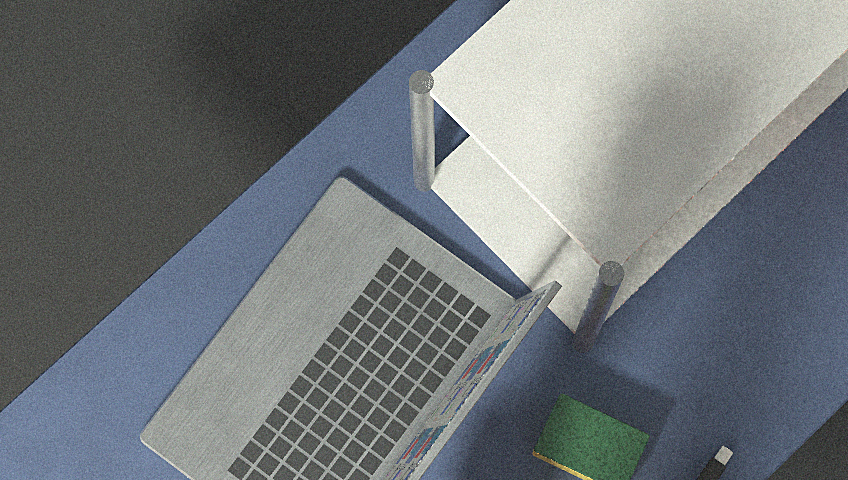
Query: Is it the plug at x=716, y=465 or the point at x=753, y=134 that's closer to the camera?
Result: The point at x=753, y=134.
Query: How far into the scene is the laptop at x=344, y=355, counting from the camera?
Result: 1.93 m.
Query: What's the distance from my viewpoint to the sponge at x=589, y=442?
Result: 1.89 m.
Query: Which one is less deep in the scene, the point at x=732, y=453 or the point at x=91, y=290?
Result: The point at x=732, y=453.
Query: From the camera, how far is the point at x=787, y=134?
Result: 1.98 m.
